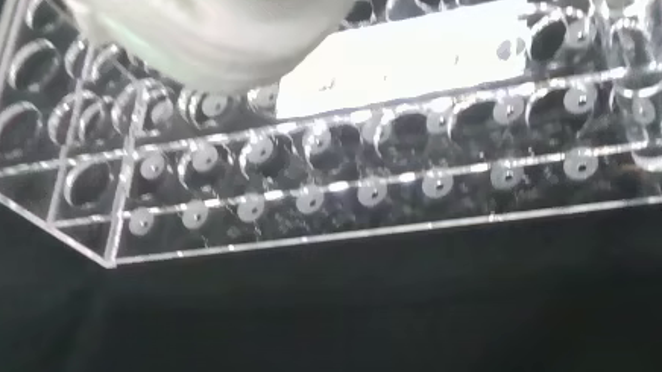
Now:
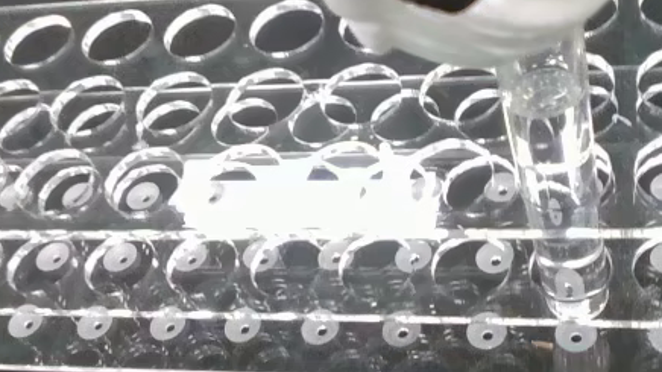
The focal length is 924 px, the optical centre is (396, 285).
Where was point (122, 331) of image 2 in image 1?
[272, 211]
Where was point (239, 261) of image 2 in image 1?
[362, 138]
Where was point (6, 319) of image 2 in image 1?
[179, 215]
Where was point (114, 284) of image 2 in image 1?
[261, 173]
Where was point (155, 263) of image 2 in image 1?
[294, 150]
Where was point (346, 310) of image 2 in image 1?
[458, 164]
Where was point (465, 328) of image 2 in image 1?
[562, 164]
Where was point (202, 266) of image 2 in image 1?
[329, 147]
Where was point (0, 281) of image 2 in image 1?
[172, 185]
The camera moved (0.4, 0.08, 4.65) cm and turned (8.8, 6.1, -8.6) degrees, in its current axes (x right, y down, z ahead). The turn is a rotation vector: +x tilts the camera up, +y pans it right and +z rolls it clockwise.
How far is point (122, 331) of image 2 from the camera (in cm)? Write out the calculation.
Match in image 1: (272, 211)
Lens distortion: small
With the camera's turn undone = (272, 211) rotated by (-8.8, -6.1, 8.6) degrees = (173, 327)
Shift in x = 173 - 122 = 51 px
Pixels from centre = 173 - 396 = -223 px
Depth = (focal length * move right - pixels from centre * move ahead) / shift = (924 * 0.4 - (-223) * 4.65) / 51 = (369.6 - (-1036.95)) / 51 = 1406.55 / 51 = 27.6 cm
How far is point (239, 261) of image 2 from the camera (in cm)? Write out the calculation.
Match in image 1: (362, 138)
Lens distortion: small
With the camera's turn undone = (362, 138) rotated by (-8.8, -6.1, 8.6) degrees = (276, 269)
Shift in x = 276 - 239 = 37 px
Pixels from centre = 276 - 396 = -120 px
Depth = (focal length * move right - pixels from centre * move ahead) / shift = (924 * 0.4 - (-120) * 4.65) / 37 = (369.6 - (-558)) / 37 = 927.6 / 37 = 25.1 cm
